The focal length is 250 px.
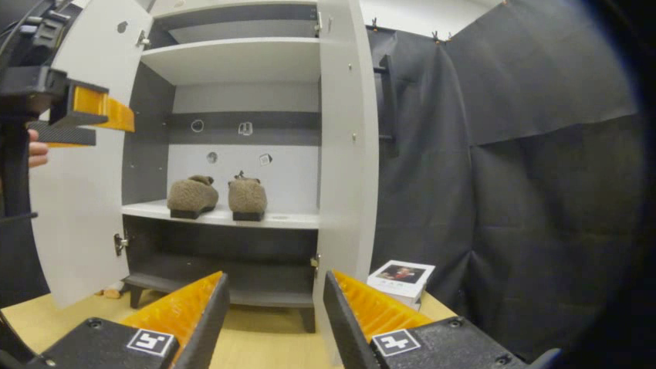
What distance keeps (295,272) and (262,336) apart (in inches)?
8.41

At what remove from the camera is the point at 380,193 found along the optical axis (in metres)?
1.078

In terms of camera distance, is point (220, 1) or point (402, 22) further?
point (402, 22)

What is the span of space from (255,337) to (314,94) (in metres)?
0.777

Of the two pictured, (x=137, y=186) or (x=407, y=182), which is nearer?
(x=137, y=186)

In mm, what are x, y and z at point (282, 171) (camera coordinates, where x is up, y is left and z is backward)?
(43, 137, -730)

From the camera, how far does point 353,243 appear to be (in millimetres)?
257

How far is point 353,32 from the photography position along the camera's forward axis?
0.797 ft

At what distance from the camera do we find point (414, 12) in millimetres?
1078

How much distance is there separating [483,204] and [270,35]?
1.166 m

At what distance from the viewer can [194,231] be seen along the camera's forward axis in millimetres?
656

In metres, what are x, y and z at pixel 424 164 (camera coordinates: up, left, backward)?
(0.098, -0.450, -1.082)

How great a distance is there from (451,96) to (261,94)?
926mm

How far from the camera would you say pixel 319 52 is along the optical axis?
0.521 meters

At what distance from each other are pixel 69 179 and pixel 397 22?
1574mm

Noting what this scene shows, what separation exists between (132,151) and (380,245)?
1.040 metres

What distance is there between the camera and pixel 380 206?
3.551ft

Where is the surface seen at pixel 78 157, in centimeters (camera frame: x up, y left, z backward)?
(5.5, 44.1, -26.9)

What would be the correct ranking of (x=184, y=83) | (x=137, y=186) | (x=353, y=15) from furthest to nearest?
(x=184, y=83)
(x=137, y=186)
(x=353, y=15)

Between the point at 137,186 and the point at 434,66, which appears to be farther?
the point at 434,66

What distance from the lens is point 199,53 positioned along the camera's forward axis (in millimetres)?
479

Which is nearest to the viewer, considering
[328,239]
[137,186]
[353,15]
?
[353,15]

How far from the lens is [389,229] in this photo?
3.576 ft
